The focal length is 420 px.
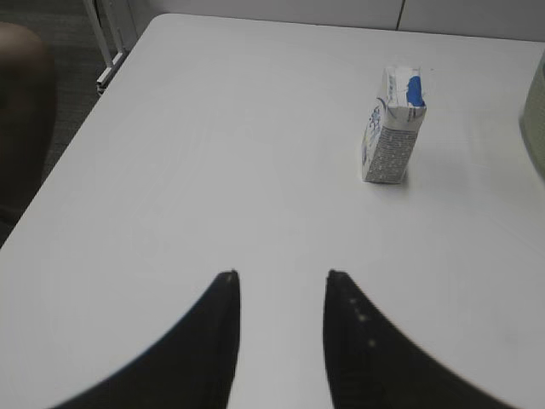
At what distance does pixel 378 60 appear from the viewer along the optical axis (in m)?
0.599

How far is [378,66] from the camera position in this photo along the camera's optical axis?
58.9cm

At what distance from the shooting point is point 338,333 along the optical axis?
0.099 metres

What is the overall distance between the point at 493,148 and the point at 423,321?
245 millimetres

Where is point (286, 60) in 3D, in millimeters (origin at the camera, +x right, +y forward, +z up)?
(16, 593, 187)

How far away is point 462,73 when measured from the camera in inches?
22.94

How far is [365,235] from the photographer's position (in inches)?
16.05

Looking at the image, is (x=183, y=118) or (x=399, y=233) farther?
(x=183, y=118)

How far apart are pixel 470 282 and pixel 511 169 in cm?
16.4

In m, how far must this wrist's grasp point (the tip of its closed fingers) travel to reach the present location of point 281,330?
0.241

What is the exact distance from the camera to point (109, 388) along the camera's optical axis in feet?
0.217

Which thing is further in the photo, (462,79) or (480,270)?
(462,79)

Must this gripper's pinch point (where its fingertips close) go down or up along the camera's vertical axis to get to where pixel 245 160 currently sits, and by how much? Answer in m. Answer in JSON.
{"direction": "up", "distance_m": 0.069}

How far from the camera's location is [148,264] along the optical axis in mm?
381

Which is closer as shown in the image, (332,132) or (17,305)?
(17,305)

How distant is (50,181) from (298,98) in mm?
304

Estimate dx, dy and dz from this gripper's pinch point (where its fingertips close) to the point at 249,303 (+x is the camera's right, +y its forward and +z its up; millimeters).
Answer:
(-25, 240, -63)

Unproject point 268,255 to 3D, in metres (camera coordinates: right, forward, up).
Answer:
(-0.006, 0.391, -0.058)

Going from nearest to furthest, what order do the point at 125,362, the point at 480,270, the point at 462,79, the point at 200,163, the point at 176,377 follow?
1. the point at 176,377
2. the point at 125,362
3. the point at 480,270
4. the point at 200,163
5. the point at 462,79

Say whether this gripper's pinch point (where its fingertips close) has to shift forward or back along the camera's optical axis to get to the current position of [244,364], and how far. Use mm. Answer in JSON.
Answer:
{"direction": "forward", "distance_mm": 209}

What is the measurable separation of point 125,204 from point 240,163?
12.8 centimetres

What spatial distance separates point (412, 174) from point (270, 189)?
0.158 meters

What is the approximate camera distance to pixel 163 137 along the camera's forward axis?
48.7 centimetres

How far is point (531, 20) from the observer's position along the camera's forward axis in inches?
24.27

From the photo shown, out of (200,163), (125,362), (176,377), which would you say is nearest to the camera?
(176,377)

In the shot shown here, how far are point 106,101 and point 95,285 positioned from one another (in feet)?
0.847

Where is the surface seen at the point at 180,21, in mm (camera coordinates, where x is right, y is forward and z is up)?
(-147, 652, 265)
